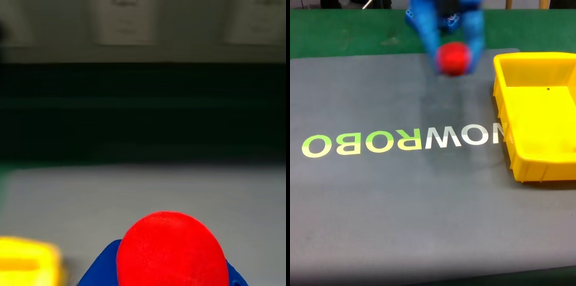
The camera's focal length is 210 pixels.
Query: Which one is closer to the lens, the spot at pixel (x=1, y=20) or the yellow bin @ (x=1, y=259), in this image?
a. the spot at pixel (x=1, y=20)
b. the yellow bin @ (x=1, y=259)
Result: b.
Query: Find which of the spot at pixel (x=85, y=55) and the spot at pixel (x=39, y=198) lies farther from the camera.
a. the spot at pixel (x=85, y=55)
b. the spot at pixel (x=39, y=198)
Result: a.
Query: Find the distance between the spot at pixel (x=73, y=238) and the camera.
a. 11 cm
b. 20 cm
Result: b.
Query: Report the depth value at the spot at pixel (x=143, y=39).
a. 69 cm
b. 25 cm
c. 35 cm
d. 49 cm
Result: c.
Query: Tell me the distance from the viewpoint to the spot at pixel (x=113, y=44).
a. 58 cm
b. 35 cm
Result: b.
